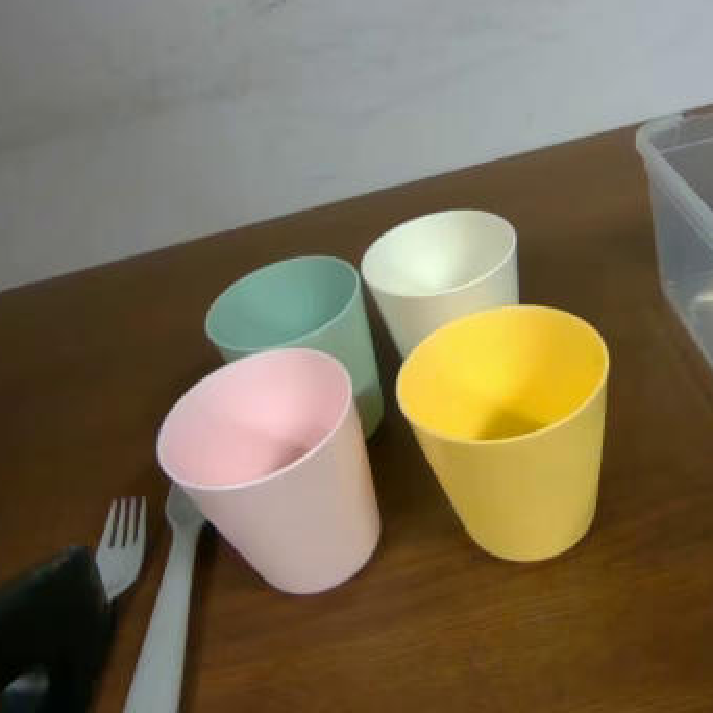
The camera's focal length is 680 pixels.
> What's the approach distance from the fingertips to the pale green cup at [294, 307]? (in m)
about 0.266 m
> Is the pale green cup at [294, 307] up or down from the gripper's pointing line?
down
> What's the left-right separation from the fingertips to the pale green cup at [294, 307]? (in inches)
left 3.1 in
